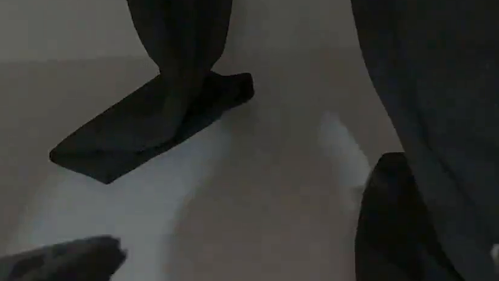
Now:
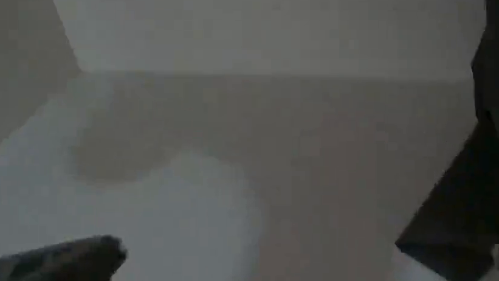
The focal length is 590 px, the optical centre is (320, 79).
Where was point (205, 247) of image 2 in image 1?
out of view
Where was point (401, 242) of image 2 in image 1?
[53, 155]
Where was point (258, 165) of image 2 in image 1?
out of view
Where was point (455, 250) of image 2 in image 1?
[101, 154]
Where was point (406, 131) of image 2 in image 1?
[90, 90]
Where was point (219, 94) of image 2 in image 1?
out of view
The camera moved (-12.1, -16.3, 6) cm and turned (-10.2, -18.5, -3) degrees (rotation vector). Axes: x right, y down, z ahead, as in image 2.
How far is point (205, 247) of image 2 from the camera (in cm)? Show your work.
In image 1: out of view, so can't triangulate
Estimated depth ~ 49.6 cm
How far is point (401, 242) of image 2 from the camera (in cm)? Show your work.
In image 1: (53, 155)
Lens distortion: too large to triangulate
Estimated depth ~ 46.1 cm
